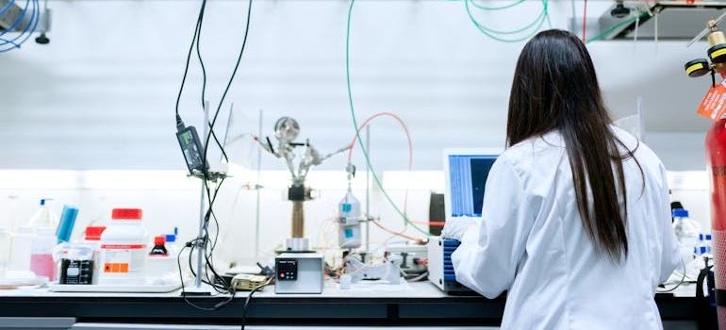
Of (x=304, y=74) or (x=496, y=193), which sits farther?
(x=304, y=74)

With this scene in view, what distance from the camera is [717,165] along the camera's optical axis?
113 cm

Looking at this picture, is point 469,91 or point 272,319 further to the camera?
point 469,91

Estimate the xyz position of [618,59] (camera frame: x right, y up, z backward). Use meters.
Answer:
(1.26, 0.52, -2.21)

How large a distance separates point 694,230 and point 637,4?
921 millimetres

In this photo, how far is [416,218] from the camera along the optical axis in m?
2.08

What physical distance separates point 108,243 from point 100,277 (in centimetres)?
10

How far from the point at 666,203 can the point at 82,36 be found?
254cm

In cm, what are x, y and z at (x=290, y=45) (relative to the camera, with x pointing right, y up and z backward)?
(-36, 60, -224)

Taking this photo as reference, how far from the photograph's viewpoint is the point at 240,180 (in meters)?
1.75

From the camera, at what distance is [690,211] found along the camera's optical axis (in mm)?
2068

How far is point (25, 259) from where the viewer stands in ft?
5.06

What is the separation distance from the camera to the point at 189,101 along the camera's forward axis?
2188 millimetres

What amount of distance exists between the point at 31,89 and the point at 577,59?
95.5 inches

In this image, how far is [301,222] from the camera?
162 centimetres

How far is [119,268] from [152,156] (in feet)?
3.24

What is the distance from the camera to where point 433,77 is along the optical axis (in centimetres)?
221

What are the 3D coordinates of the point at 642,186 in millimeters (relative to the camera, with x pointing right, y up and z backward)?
(593, -45, -951)

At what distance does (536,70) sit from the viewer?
103cm

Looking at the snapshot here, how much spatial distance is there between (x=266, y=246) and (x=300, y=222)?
500mm

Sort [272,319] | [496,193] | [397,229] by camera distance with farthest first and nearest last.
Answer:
[397,229]
[272,319]
[496,193]

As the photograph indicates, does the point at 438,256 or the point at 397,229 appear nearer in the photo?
the point at 438,256

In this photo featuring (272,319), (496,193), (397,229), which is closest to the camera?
(496,193)
